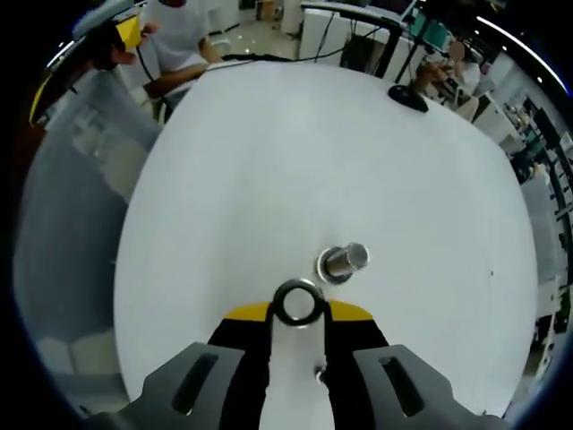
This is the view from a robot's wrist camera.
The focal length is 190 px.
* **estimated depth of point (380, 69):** 0.470 meters.
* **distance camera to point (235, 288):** 0.163 meters.
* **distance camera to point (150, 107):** 0.545 meters.
